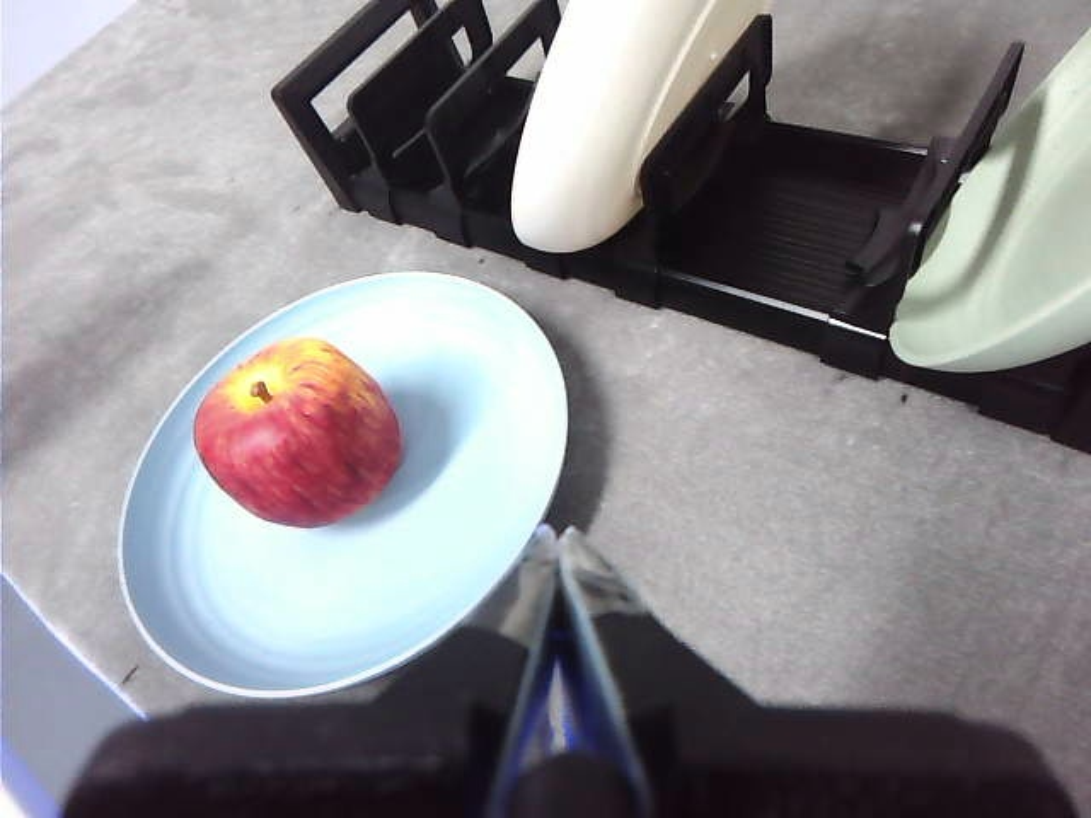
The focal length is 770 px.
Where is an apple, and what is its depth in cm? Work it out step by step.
Location: (299, 432)
Edge pixels: (244, 362), (355, 511)
Span in the image = sqrt((355 - 244)^2 + (511 - 362)^2) = 186 px
True span: about 7.2 cm
Distance = focal length * true span / span in the image = 770 * 7.2 / 186 = 29.8 cm
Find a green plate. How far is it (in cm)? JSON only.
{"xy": [1015, 256], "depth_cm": 28.1}
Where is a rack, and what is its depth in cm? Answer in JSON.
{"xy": [767, 224], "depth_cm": 35.9}
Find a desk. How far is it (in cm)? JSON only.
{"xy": [785, 495], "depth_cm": 28.7}
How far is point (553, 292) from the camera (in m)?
0.378
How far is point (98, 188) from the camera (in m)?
0.544
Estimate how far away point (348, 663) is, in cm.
27.7
